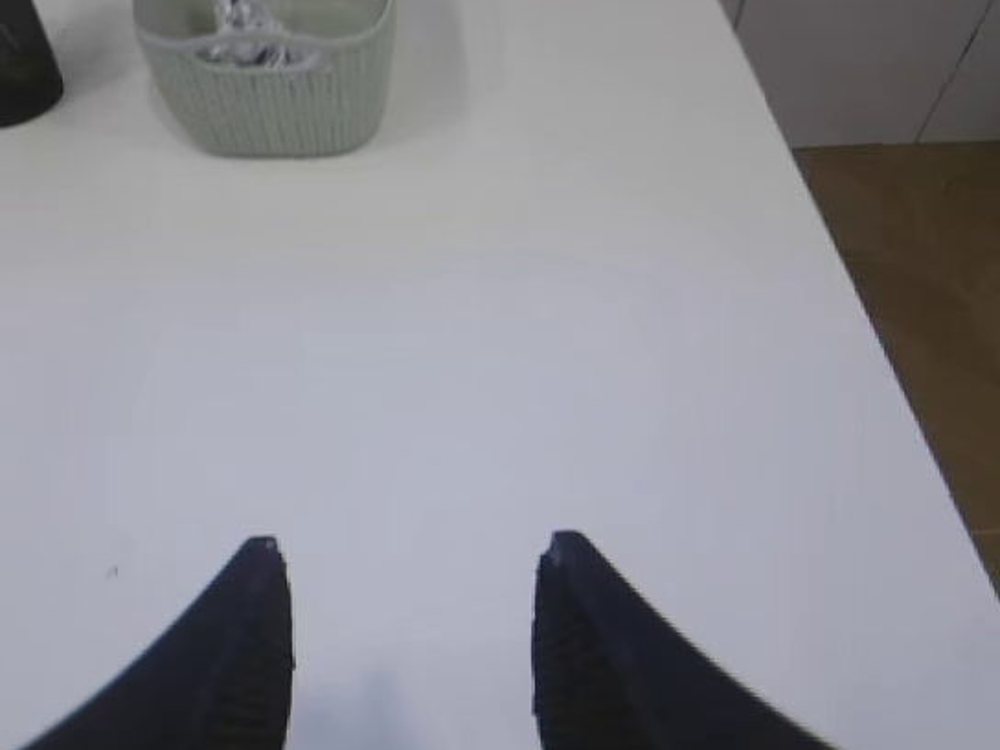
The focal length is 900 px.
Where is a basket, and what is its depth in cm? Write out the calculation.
Location: (315, 103)
Endpoints: (149, 60), (388, 60)
Size in the image = 388 − 149 = 239 px
True size ≈ 13.6 cm
Distance from the camera = focal length × true size / size in the image = 900 × 13.6 / 239 = 51.2 cm
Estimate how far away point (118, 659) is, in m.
0.382
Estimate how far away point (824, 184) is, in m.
1.553
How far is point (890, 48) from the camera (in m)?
1.435
